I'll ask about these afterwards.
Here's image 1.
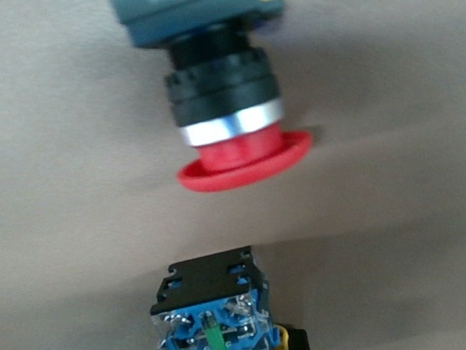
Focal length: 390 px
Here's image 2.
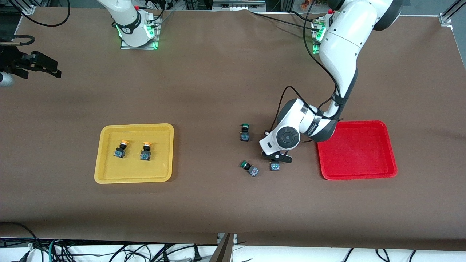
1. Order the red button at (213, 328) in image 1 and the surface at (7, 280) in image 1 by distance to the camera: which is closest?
The red button at (213, 328) in image 1.
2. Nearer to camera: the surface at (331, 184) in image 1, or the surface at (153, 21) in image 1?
The surface at (153, 21) in image 1.
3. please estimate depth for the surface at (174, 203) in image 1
About 5.6 inches.
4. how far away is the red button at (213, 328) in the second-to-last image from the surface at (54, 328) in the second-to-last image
About 3.3 inches.
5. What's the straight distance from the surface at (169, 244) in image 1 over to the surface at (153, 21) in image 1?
About 3.2 inches.
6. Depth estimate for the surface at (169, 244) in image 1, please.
About 5.8 inches.
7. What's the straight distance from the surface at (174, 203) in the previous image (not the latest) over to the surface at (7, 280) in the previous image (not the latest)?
About 3.1 inches.
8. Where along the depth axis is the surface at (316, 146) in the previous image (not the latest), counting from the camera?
About 5.1 inches.
